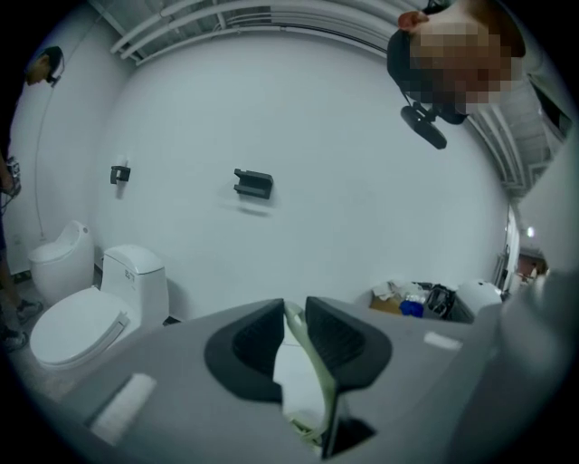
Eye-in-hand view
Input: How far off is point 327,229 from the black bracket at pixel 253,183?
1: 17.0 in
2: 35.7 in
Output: 1
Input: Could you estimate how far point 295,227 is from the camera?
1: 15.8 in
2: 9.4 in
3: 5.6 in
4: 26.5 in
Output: 4
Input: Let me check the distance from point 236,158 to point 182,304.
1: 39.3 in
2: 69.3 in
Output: 1
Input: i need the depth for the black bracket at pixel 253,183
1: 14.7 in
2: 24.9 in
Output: 2
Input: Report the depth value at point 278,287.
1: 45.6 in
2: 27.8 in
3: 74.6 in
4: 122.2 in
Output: 2
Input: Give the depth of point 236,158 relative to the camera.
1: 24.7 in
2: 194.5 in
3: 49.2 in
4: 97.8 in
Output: 1
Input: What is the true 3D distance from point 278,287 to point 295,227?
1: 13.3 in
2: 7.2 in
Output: 1
